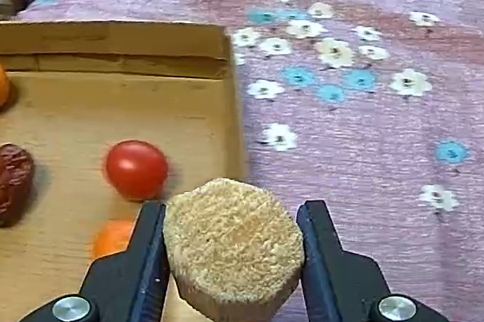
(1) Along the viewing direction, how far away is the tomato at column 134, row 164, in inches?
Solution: 9.2 inches
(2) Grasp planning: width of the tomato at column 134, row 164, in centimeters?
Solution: 3.1 centimeters
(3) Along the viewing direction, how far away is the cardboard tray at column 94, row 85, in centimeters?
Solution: 31.0 centimeters
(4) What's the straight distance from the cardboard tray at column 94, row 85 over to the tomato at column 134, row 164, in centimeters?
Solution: 9.4 centimeters
